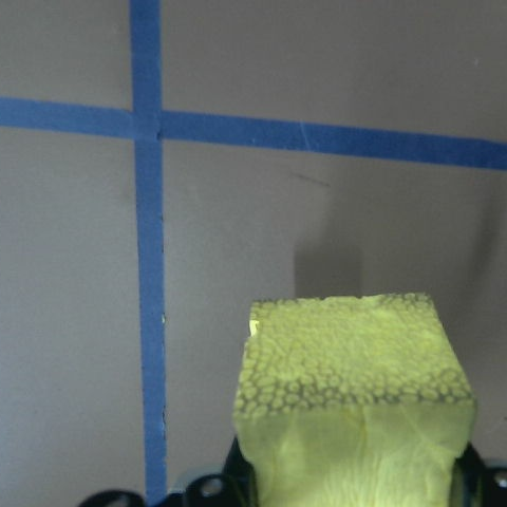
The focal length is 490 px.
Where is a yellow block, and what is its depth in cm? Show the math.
Location: (355, 407)
Opposite edges: (236, 400), (473, 400)
Apparent size = 473 - 236 = 237 px
Real size ~ 5.8 cm
Depth = focal length * real size / apparent size = 490 * 5.8 / 237 = 12.0 cm
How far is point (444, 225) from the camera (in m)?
0.178
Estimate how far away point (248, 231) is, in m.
0.183
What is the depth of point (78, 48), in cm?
16.3
